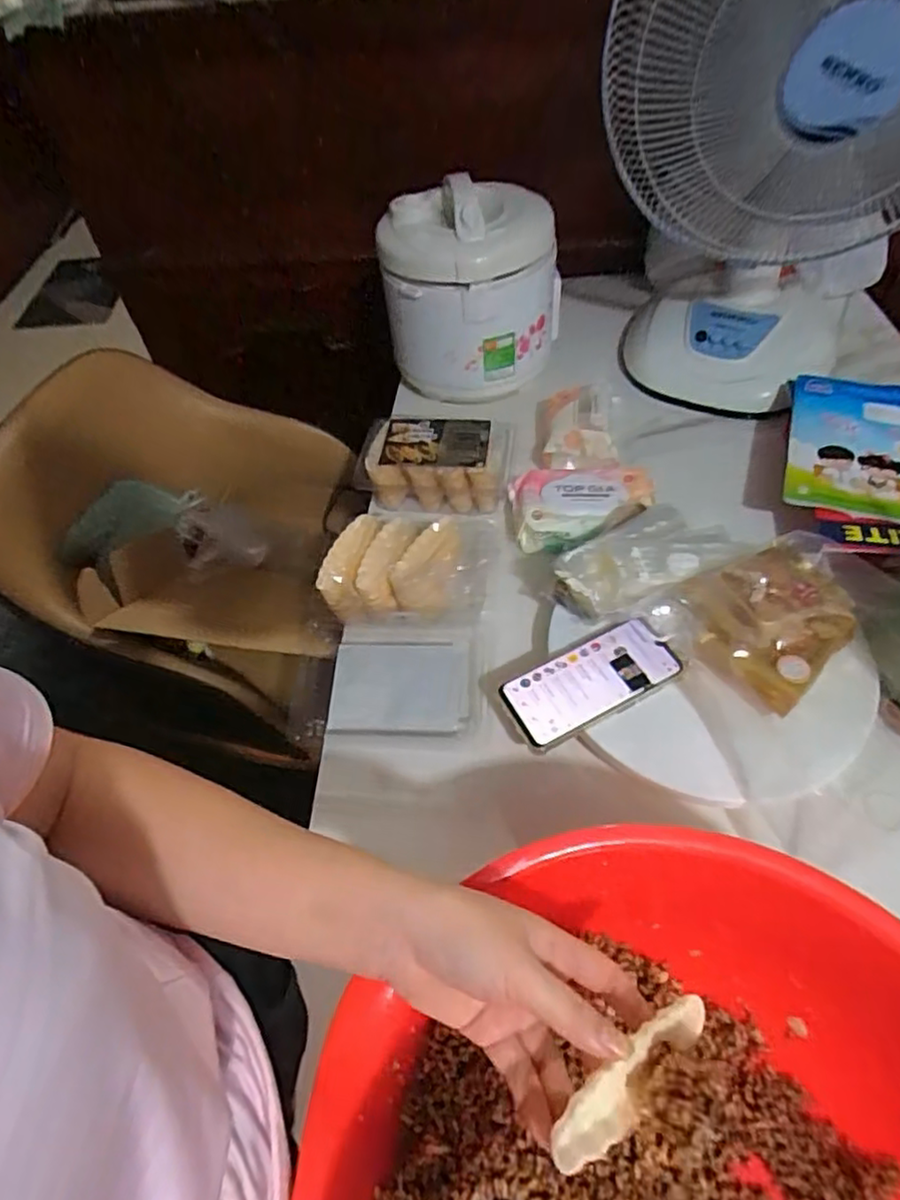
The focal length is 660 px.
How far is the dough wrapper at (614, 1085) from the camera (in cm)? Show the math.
Opposite edges: (701, 998), (556, 1168)
Real size ≈ 10.7 cm
Size in the image = √((701 − 556)² + (1168 − 998)²) = 223 px
Distance from the camera = focal length × real size / size in the image = 660 × 10.7 / 223 = 31.7 cm
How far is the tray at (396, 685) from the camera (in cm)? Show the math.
Opposite edges: (299, 676), (480, 675)
Real size ≈ 18.9 cm
Size in the image = √((480 − 299)² + (676 − 675)²) = 181 px
Distance from the camera = focal length × real size / size in the image = 660 × 18.9 / 181 = 68.9 cm
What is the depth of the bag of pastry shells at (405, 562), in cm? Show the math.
Opposite edges: (319, 568), (488, 568)
Real size ≈ 18.8 cm
Size in the image = 488 − 319 = 169 px
Distance from the camera = focal length × real size / size in the image = 660 × 18.8 / 169 = 73.4 cm
